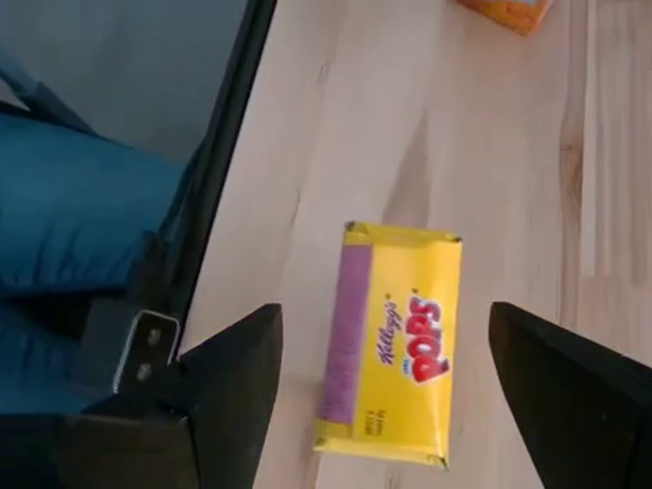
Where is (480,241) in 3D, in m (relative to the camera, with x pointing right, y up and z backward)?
(0.096, 0.002, -0.268)

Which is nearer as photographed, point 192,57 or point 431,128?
point 431,128

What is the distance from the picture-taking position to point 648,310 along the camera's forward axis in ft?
0.81

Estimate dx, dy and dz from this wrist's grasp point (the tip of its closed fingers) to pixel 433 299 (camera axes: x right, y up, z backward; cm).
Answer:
(1.7, 0.1, -2.7)

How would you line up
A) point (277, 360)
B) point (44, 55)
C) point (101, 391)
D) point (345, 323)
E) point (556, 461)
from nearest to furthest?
point (556, 461)
point (277, 360)
point (345, 323)
point (101, 391)
point (44, 55)

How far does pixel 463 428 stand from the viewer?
23.9 cm

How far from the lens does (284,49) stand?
32.3 centimetres

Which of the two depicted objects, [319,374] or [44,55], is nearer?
[319,374]

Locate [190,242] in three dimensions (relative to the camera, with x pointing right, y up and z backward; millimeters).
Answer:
(-86, 1, -285)

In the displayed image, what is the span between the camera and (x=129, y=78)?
107.5cm

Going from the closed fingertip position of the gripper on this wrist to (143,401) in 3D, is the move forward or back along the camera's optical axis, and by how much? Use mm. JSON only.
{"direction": "back", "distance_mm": 45}

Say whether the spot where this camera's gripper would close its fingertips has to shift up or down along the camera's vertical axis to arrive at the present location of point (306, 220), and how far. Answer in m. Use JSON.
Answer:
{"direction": "up", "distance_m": 0.034}

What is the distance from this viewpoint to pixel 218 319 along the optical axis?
0.888 ft

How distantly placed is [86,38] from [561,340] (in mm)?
1340

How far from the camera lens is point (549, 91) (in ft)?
0.96

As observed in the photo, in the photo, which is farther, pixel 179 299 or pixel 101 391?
pixel 179 299

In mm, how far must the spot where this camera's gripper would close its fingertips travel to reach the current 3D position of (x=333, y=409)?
40

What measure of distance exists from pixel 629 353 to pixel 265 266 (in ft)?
0.72

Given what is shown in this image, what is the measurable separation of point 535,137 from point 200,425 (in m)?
0.29

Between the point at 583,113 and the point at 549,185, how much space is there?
0.06m

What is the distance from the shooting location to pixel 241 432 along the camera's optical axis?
0.08 metres

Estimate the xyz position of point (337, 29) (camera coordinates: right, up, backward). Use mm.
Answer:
(9, 159, -324)

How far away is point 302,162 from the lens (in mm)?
295

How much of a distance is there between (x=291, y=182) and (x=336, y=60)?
3.92 inches

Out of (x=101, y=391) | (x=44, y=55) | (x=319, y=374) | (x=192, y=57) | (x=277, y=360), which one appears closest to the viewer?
(x=277, y=360)

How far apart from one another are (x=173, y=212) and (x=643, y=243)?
288 millimetres

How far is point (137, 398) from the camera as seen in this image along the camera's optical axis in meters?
0.06
